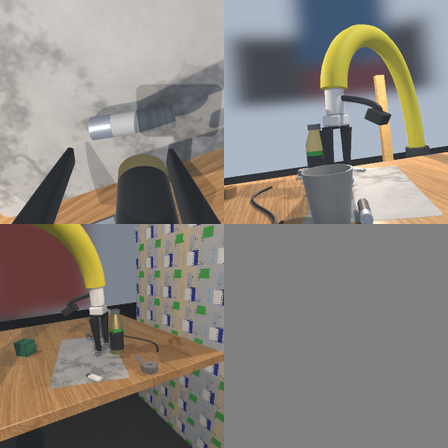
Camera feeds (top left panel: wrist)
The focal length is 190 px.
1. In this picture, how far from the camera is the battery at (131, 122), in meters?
0.142 m or so.
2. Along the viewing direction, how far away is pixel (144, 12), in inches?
Looks like 4.8 in.
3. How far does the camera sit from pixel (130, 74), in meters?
Somewhere near 0.142 m.
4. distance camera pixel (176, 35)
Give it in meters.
Looks like 0.127 m.
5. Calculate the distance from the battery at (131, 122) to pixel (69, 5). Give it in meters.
Straight line: 0.087 m.
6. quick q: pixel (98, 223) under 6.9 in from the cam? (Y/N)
N
